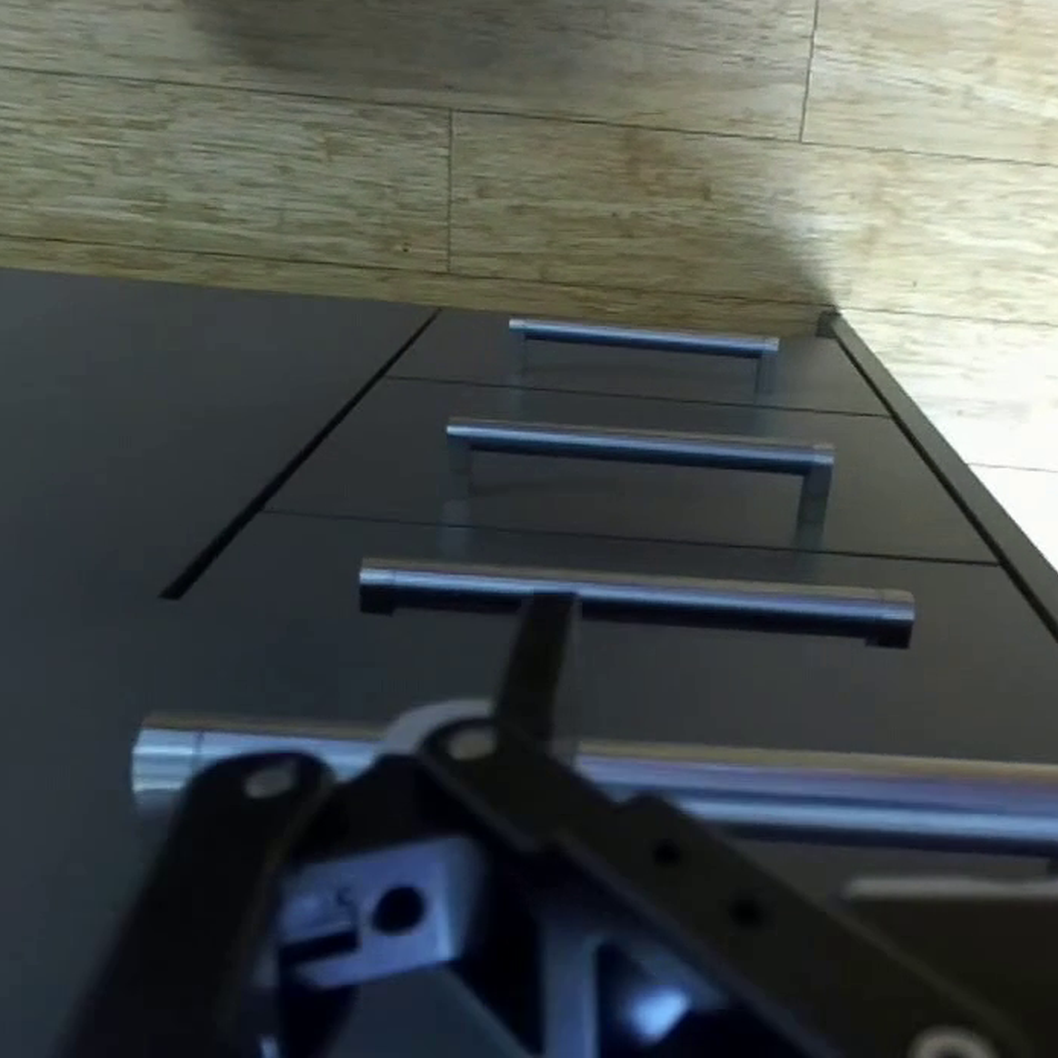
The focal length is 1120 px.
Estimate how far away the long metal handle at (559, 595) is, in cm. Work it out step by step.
Actual span ≈ 17.2 cm
Edge pixels: (358, 582), (913, 619)
Apparent span = sqrt((913 - 358)^2 + (619 - 582)^2) = 556 px
Distance = focal length * actual span / apparent span = 1120 * 17.2 / 556 = 34.6 cm
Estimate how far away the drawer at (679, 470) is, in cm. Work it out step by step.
Actual span ≈ 31.6 cm
Edge pixels: (320, 445), (943, 489)
Apparent span = sqrt((943 - 320)^2 + (489 - 445)^2) = 625 px
Distance = focal length * actual span / apparent span = 1120 * 31.6 / 625 = 56.6 cm
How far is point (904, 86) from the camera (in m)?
0.96
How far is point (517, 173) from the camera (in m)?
0.98
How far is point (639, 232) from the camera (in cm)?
99.8
